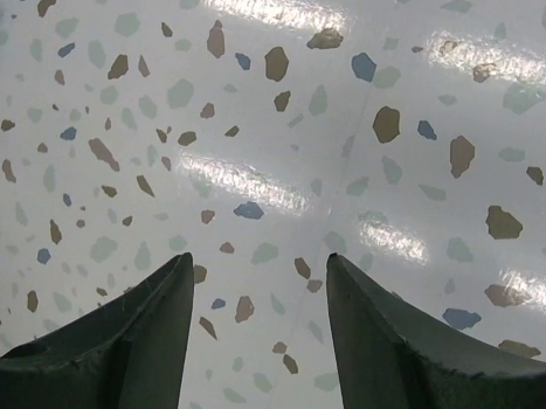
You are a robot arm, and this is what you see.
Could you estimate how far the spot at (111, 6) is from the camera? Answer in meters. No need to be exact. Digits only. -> 0.29
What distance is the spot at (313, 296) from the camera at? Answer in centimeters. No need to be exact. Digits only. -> 28
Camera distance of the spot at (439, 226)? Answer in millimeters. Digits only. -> 246
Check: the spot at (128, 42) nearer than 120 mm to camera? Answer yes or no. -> no
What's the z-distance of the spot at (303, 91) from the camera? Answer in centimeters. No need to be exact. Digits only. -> 26
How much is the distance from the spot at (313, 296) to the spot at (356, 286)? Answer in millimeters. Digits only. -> 174
